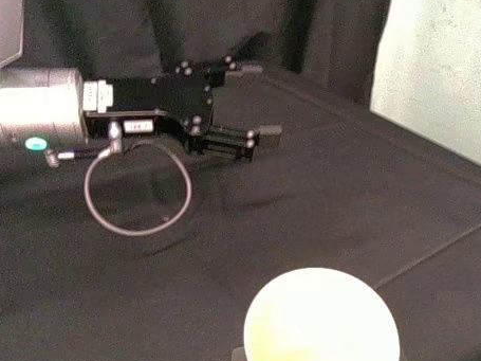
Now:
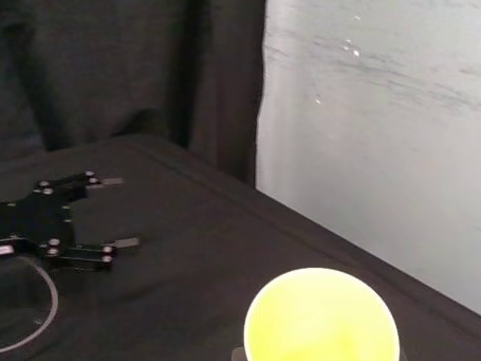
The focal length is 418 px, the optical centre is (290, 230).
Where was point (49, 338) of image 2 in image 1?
[176, 234]
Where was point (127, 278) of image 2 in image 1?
[250, 188]
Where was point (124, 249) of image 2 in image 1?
[265, 138]
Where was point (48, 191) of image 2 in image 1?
[188, 71]
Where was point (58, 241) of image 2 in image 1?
[201, 121]
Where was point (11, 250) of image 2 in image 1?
[151, 127]
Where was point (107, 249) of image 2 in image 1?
[250, 134]
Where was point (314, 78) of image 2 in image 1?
[447, 1]
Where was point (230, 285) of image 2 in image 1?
[361, 203]
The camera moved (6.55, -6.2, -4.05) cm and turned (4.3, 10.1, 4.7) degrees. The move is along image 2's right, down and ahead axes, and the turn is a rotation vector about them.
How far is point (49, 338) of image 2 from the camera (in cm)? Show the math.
Match in image 1: (176, 234)
Lens distortion: small
Corrected for the turn = (176, 234) rotated by (-4.3, -10.1, -4.7) degrees = (93, 280)
Disparity in y = 280 - 338 = -58 px
Pixels from centre = 280 - 230 = 50 px
Depth = (focal length × move down - pixels from centre × move ahead) / disparity = (418 × (-6.2) - 50 × (-4.05)) / (-58) = (-2591.6 - (-202.5)) / (-58) = -2389.1 / (-58) = 41.2 cm
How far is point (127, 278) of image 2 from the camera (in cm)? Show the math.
Match in image 1: (250, 188)
Lens distortion: small
Corrected for the turn = (250, 188) rotated by (-4.3, -10.1, -4.7) degrees = (172, 225)
Disparity in y = 225 - 278 = -53 px
Pixels from centre = 225 - 230 = -5 px
Depth = (focal length × move down - pixels from centre × move ahead) / disparity = (418 × (-6.2) - (-5) × (-4.05)) / (-53) = (-2591.6 - 20.25) / (-53) = -2611.85 / (-53) = 49.3 cm
